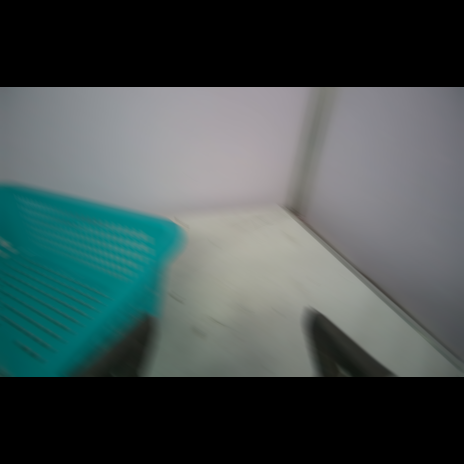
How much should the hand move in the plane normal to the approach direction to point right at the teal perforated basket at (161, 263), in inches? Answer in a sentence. Aligning the claw with the teal perforated basket at (161, 263) in the tool frame takes 2.1 inches left and 0.2 inches up.
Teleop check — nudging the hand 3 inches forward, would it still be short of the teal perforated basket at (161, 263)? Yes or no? no
